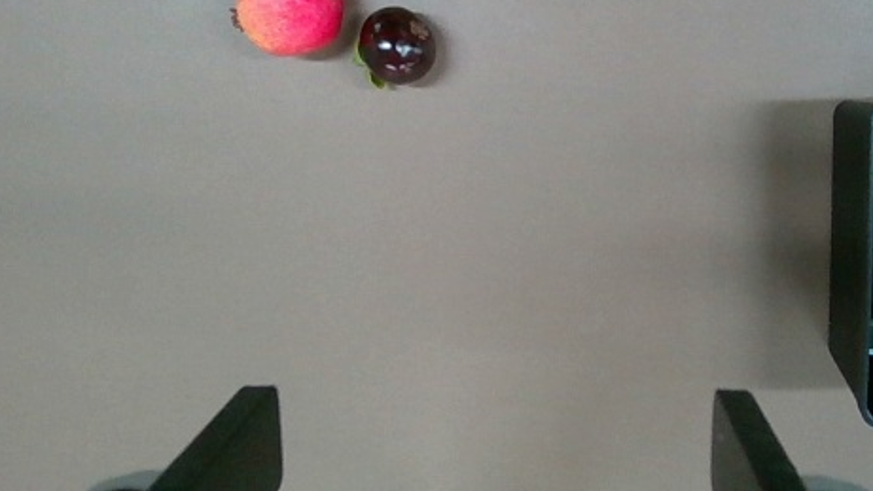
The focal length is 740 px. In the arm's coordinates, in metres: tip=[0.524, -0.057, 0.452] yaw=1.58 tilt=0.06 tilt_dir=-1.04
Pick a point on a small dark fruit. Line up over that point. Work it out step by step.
Small dark fruit: pixel (394, 48)
Going straight down, the gripper lands at: (556, 161)
Error right in the picture ≈ -0.119 m
Error up in the picture ≈ 0.095 m
Picture right, in the arm's axes = (cos(yaw), sin(yaw)) = (cos(1.58), sin(1.58)) = (-0.009, 1.000)
Picture up, in the arm's axes = (-sin(yaw), cos(yaw)) = (-1.000, -0.009)
Move = error right × picture right + error up × picture up = -0.119 × (-0.009, 1.000) + 0.095 × (-1.000, -0.009) = (-0.094, -0.120) m
Target = tip + move = (0.524, -0.057) + (-0.094, -0.120) = (0.430, -0.177) m
Length of the move = √((-0.094)² + (-0.120)²) = 0.152 m
Lined up already (within 0.02 m)? 0.152 ≥ 0.02, so no
